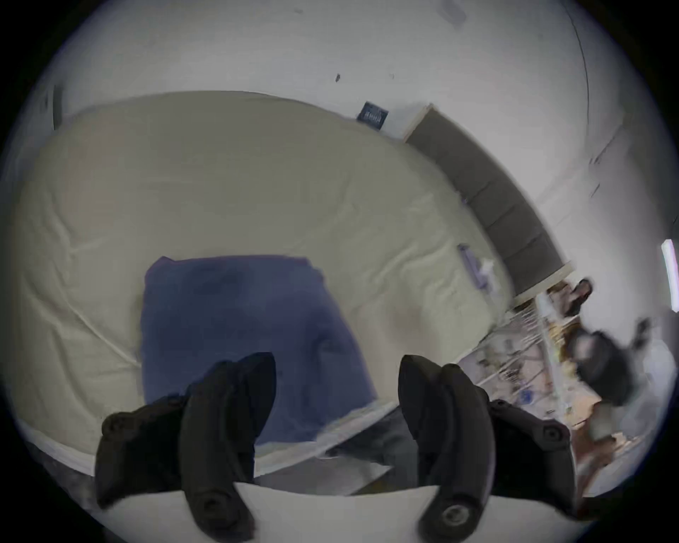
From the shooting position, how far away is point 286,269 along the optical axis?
0.24 meters

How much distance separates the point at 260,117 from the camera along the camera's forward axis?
0.44 metres

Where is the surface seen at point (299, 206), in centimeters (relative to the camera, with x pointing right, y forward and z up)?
(-7.0, 32.7, 11.2)

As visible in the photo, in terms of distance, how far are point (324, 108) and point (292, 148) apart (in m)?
0.72

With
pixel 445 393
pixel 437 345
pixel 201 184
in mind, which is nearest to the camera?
pixel 445 393

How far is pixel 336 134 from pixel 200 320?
696 mm

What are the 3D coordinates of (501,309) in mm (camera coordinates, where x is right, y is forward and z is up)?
(606, 587, -141)

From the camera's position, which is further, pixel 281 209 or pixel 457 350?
pixel 457 350

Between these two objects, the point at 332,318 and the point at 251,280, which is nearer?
the point at 251,280

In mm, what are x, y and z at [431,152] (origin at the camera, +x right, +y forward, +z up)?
(525, 938, 683)

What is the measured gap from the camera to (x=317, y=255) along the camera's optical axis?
0.974 ft

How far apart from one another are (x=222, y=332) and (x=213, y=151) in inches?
13.52

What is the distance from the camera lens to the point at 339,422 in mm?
194

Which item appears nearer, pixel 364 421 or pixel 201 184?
pixel 364 421

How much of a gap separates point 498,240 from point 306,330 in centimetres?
91.5

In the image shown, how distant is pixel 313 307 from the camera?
0.24 metres

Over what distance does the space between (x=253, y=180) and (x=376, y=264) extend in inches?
10.43

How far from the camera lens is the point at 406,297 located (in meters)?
0.35

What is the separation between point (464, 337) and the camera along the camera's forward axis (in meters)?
0.40

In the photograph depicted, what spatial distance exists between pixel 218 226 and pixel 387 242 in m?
0.31

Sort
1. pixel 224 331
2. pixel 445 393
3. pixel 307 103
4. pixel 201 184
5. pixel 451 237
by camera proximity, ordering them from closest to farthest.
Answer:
pixel 445 393, pixel 224 331, pixel 201 184, pixel 451 237, pixel 307 103

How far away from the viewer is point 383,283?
1.115ft

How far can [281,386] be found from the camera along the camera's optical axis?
7.15 inches
